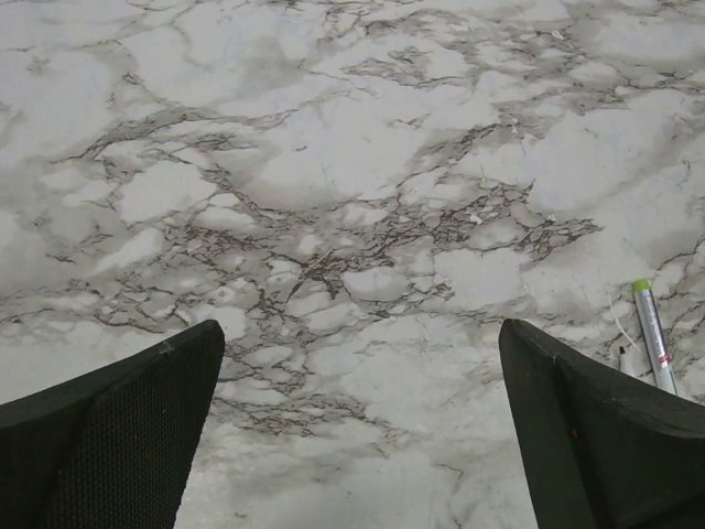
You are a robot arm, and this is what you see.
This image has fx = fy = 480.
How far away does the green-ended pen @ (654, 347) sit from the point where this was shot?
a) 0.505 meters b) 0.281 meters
b) 0.281 meters
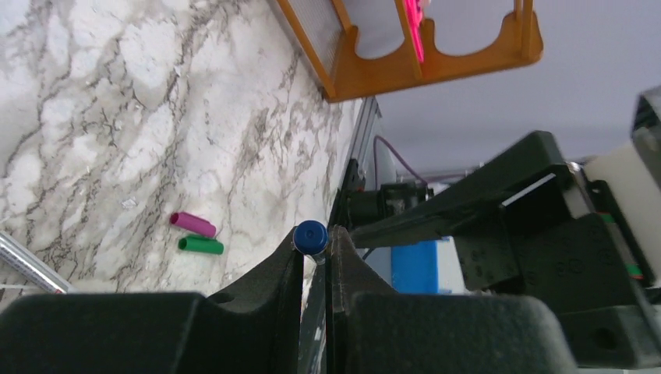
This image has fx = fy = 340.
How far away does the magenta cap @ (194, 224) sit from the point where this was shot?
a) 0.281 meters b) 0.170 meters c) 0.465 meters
a) 0.281 meters
